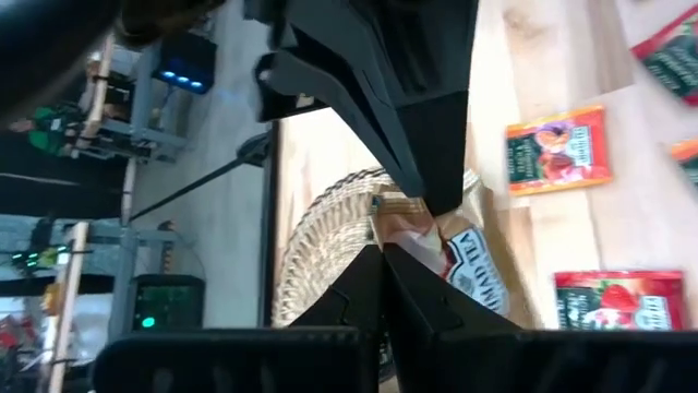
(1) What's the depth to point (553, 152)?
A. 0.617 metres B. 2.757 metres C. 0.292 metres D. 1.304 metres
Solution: C
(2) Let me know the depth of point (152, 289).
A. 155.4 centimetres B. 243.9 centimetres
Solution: B
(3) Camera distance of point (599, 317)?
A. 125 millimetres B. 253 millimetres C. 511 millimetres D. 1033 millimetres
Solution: B
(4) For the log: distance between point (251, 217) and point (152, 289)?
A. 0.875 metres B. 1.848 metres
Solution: A
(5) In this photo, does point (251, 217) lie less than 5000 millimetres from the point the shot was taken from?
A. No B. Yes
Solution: B
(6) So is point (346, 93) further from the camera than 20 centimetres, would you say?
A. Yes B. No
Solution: B
